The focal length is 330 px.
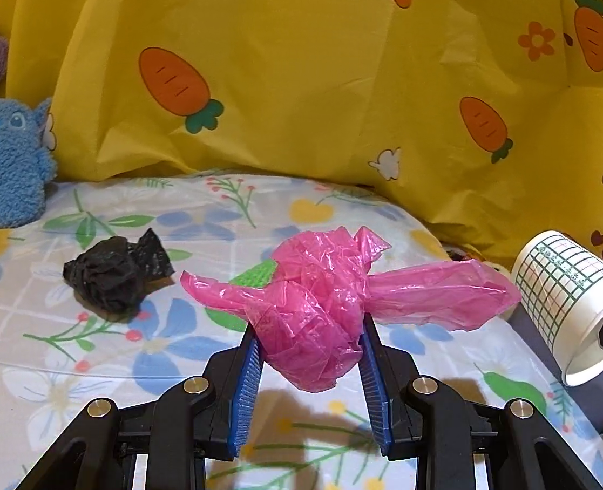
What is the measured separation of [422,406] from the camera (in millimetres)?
66

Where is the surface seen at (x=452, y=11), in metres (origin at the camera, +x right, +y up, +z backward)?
(0.266, 0.417, -0.431)

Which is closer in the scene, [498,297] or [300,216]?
[498,297]

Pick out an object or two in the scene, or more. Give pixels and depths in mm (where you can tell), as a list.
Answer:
- floral bedsheet [45, 376]: 175 mm
- yellow carrot-print curtain [315, 63]: 394 mm
- crumpled pink plastic bag [331, 300]: 108 mm
- black crumpled bag [115, 273]: 218 mm
- paper cup [580, 300]

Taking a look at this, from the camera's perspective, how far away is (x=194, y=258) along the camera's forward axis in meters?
0.342

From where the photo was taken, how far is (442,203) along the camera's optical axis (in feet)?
2.017

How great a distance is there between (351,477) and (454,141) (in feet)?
1.911

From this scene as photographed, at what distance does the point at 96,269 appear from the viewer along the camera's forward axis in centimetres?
21.3

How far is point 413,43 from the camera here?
1.359 feet

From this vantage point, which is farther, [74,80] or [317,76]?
[317,76]

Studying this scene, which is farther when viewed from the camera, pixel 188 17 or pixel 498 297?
pixel 188 17

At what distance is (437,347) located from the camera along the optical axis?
29.7 cm

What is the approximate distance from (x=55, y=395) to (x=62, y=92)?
0.361m

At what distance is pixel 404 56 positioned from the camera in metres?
0.392

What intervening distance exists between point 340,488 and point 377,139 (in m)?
0.433

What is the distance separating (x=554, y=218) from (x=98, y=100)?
2.669 ft

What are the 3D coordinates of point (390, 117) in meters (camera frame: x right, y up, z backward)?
(0.128, 0.185, -0.439)

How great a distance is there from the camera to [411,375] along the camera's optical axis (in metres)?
0.079
